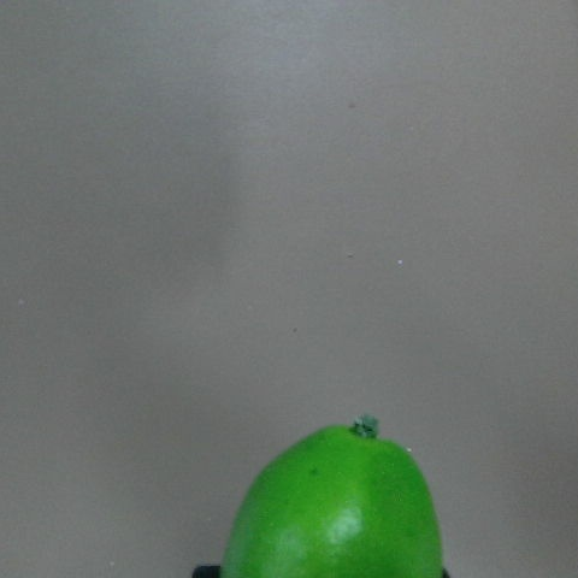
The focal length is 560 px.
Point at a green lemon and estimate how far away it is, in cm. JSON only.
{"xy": [338, 508], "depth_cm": 13.4}
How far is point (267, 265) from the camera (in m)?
0.354
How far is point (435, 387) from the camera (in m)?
0.365
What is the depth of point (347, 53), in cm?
35.1
